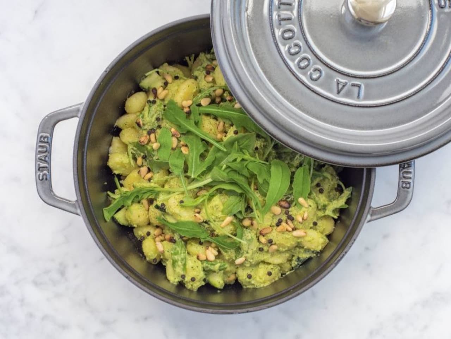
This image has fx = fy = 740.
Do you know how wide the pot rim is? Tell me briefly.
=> Width-wise, the pot rim comes in at 23.0 cm.
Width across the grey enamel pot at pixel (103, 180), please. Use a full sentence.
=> From the image, the width of the grey enamel pot at pixel (103, 180) is estimated at 23.0 cm.
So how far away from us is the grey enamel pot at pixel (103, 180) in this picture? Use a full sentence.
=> The grey enamel pot at pixel (103, 180) appears at a camera distance of 65.6 cm.
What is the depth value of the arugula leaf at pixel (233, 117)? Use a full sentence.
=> The depth of the arugula leaf at pixel (233, 117) is 62.0 cm.
